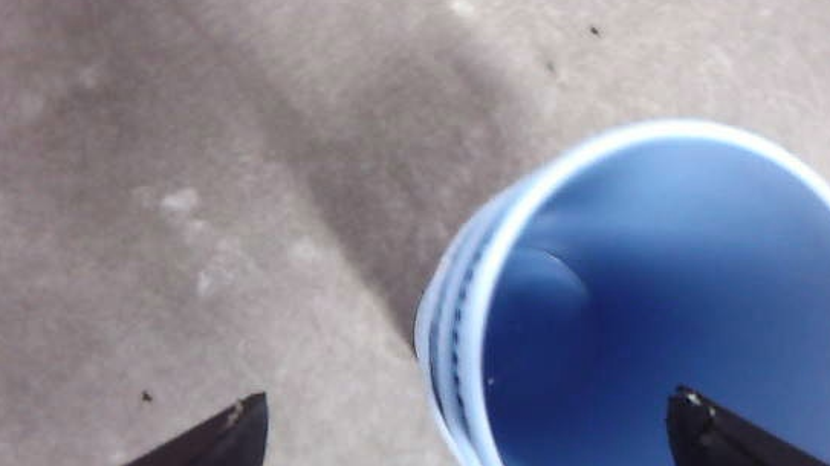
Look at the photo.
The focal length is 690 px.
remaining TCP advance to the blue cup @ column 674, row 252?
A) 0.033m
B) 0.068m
B
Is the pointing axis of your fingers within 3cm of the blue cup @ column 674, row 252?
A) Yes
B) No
B
